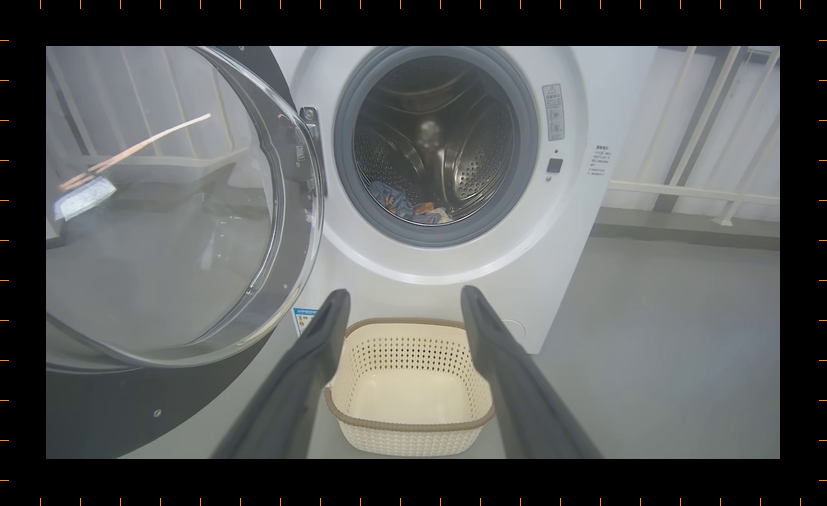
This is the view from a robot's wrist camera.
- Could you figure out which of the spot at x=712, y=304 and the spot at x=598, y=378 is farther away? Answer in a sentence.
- It's the spot at x=712, y=304.
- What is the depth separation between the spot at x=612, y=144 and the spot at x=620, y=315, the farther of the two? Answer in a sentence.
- The spot at x=620, y=315 is farther by 39.5 centimetres.
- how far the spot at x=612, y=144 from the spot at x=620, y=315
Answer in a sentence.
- The distance is about 61.8 centimetres.
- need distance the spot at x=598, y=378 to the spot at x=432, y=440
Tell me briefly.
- approx 45.0 centimetres
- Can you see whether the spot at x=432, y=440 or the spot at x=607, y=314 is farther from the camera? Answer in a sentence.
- The spot at x=607, y=314 is further.
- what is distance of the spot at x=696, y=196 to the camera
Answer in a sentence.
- That's 132.7 centimetres.
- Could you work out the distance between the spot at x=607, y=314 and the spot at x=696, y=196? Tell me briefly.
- About 109.1 centimetres.
